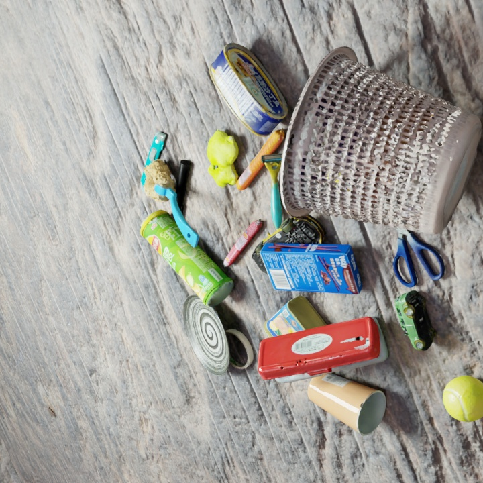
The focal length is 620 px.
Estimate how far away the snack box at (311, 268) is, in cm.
99.7
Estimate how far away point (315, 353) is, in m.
0.96
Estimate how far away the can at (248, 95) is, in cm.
95.9
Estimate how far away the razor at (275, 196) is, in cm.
102.7
